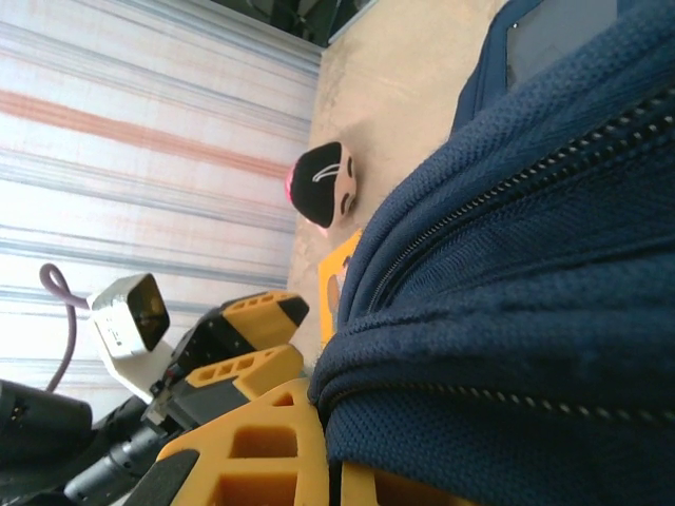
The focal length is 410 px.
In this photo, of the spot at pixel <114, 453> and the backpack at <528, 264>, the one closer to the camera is the backpack at <528, 264>.
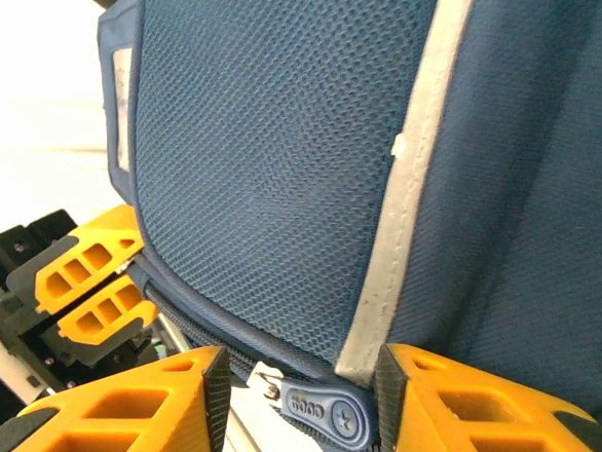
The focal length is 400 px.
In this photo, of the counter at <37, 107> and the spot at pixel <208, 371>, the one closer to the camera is the spot at pixel <208, 371>.
